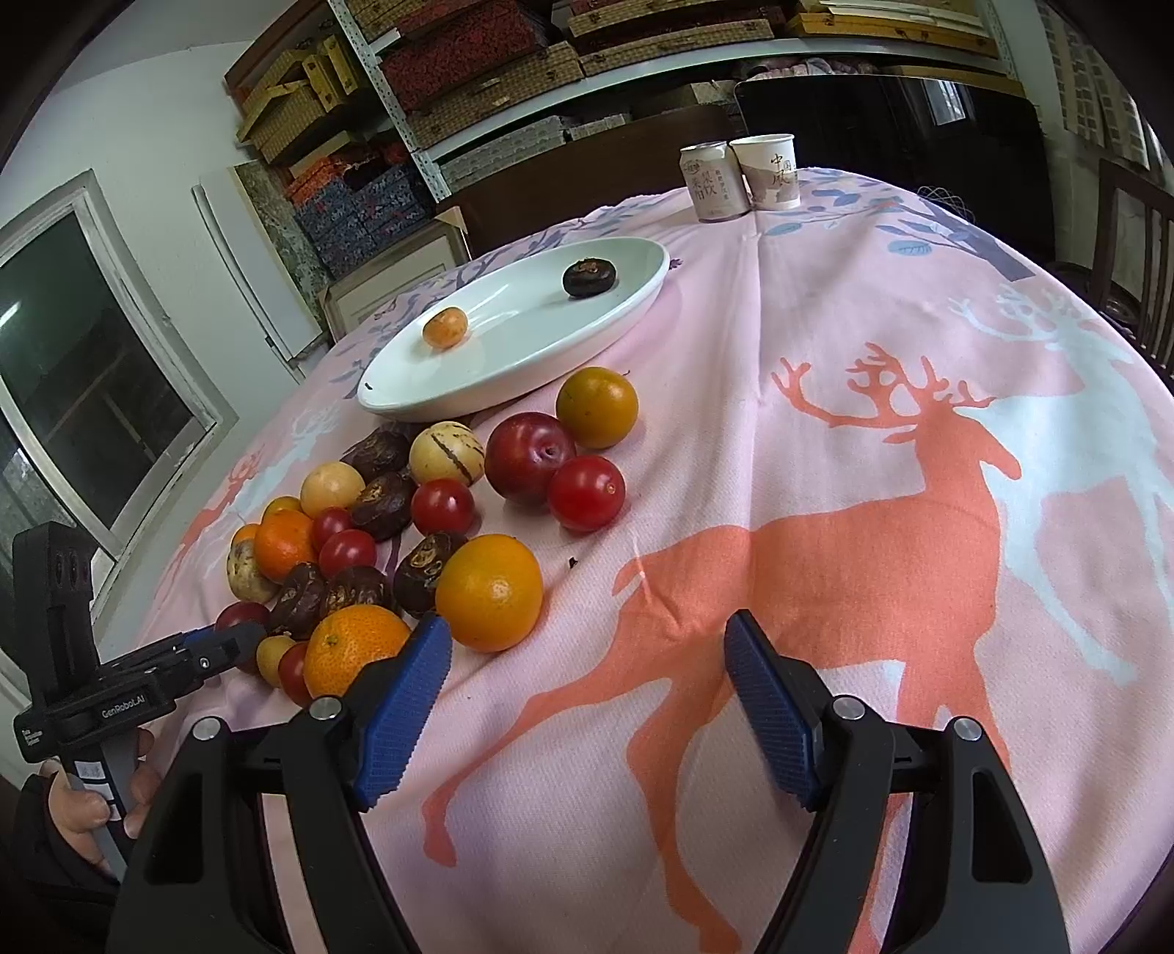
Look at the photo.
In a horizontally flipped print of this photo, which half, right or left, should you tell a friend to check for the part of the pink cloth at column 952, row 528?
left
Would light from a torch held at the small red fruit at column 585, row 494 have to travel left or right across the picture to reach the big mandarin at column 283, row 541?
left
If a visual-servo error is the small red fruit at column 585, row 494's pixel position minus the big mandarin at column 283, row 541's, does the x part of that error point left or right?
right
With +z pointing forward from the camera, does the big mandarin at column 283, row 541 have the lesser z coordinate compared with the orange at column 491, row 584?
no
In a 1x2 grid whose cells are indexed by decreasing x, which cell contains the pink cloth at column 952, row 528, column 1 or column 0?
column 0
